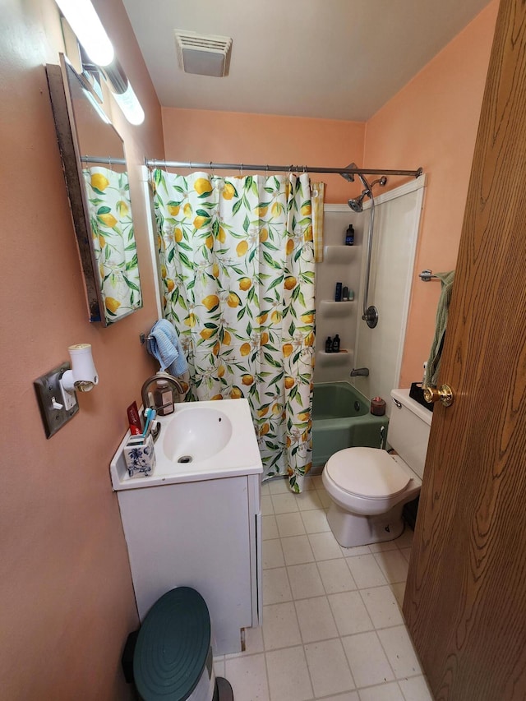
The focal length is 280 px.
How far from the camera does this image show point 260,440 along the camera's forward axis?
1.92 meters

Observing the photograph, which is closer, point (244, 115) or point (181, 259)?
point (181, 259)

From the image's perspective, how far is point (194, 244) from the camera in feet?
5.03

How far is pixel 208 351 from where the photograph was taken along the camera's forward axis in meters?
1.67

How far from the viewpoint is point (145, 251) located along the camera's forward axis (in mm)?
1356

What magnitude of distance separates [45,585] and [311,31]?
2151 mm

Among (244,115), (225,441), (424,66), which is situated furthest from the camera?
(244,115)

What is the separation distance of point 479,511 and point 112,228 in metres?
1.32

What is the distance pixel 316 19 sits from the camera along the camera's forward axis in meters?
1.21

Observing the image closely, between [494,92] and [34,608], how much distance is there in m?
1.43

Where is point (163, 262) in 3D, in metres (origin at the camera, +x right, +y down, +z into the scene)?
(-0.56, -0.49, 1.55)

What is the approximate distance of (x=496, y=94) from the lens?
0.65 m

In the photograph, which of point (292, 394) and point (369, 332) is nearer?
point (292, 394)

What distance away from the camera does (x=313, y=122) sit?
202cm

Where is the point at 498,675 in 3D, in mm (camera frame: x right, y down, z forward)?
(570, 788, 669)

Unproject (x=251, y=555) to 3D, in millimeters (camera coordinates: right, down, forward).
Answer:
(-41, 750, 1012)

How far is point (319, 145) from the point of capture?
2068 mm

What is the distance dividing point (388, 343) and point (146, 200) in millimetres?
1752

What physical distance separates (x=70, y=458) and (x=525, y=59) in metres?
1.29

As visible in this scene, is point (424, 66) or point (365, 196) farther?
point (365, 196)

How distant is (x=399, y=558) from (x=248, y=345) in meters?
1.43

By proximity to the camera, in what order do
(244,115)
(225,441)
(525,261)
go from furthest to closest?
(244,115)
(225,441)
(525,261)

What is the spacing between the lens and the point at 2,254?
0.45 metres
